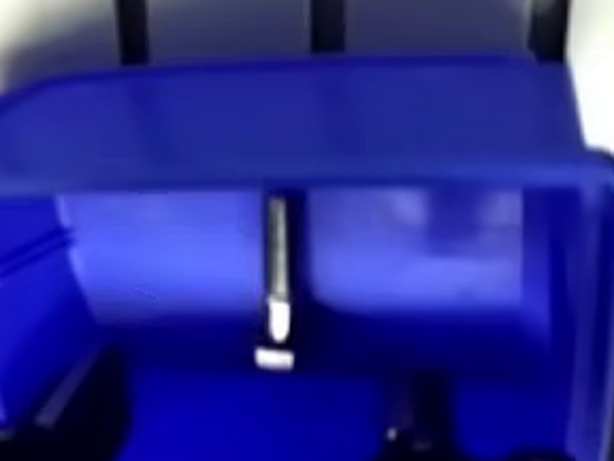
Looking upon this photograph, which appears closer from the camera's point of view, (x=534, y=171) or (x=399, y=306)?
(x=534, y=171)

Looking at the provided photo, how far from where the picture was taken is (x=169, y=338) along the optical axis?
23.4cm

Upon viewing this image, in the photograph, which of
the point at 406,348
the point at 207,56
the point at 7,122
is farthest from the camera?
the point at 406,348

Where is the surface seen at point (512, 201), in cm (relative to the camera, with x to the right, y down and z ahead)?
(4.9, -0.7, 19.3)

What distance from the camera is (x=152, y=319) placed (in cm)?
23.3

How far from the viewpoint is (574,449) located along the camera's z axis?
135 millimetres

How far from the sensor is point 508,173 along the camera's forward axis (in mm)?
117

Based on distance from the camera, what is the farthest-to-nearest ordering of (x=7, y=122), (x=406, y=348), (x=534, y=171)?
1. (x=406, y=348)
2. (x=7, y=122)
3. (x=534, y=171)

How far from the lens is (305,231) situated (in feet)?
0.687

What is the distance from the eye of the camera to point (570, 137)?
128 mm

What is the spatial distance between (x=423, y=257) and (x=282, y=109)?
70 mm

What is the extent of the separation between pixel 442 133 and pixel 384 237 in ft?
0.251

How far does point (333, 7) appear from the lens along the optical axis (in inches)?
7.48

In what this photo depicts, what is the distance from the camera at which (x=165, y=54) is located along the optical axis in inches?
7.85

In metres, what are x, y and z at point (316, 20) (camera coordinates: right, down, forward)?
(0.002, -0.050, 0.191)

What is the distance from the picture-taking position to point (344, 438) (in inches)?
7.93

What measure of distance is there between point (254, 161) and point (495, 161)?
37 mm

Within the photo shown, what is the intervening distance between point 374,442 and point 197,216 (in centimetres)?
7.4

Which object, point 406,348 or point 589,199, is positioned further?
point 406,348

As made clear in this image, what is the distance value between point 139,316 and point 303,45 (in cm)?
9.4

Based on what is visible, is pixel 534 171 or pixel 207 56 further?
pixel 207 56

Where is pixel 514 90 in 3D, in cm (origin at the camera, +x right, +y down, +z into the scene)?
(4.0, -2.7, 15.3)

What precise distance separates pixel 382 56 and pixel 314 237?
51 mm
